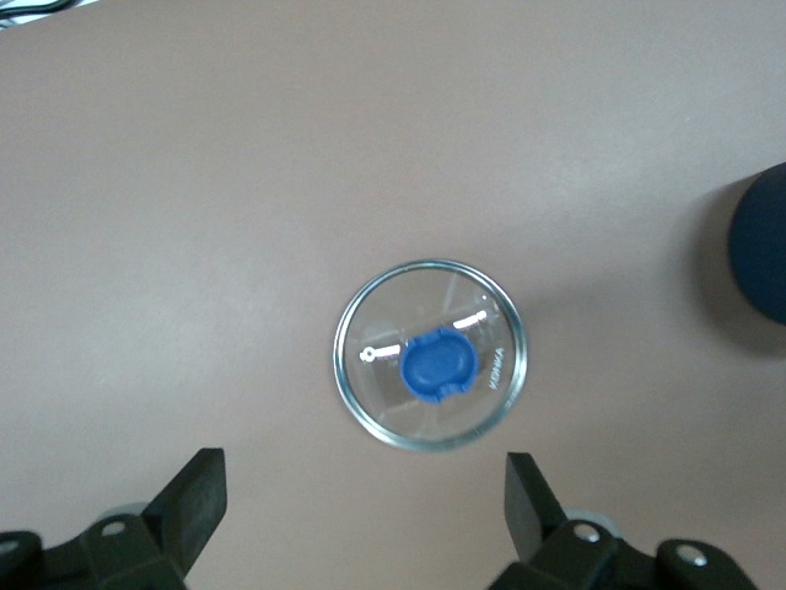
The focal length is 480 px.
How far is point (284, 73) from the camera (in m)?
0.421
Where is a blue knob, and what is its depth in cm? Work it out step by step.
Position in the image: (440, 363)
Opposite edges: (403, 379), (475, 350)
Span in pixels = √((475 - 403)² + (379 - 350)²) = 78 px
True span ≈ 6.2 cm
Distance = focal length · true span / span in pixels = 480 · 6.2 / 78 = 38.2 cm
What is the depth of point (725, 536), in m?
0.446
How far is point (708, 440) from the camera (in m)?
0.444
